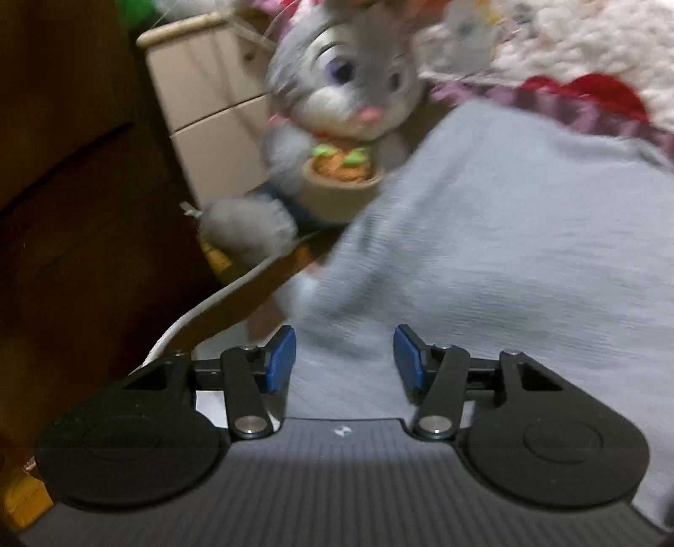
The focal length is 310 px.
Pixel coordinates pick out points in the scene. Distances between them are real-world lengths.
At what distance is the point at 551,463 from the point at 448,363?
4.7 centimetres

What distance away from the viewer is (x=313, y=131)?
14.23 inches

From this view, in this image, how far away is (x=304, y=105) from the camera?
0.351 metres

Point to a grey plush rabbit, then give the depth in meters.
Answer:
(337, 97), 0.329 meters

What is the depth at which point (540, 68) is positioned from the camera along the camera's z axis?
0.984ft

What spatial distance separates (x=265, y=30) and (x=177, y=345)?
18.83 inches

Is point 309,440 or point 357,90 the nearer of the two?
point 309,440

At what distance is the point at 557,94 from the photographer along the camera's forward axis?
0.301m

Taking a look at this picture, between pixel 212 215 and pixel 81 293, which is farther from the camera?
pixel 212 215

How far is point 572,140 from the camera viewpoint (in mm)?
208

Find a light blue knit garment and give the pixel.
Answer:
(506, 253)

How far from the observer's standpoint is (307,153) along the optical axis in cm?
35.3

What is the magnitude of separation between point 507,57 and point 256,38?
1.260 feet

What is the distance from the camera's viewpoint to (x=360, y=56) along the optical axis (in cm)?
30.9

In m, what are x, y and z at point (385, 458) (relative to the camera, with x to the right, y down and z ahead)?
(0.008, 0.038, 0.053)

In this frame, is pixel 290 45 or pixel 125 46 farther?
pixel 290 45

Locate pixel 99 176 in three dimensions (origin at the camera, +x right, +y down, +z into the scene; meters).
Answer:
(-0.180, -0.066, 0.174)

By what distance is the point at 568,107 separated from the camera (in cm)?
30.1

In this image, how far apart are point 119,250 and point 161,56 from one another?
336mm
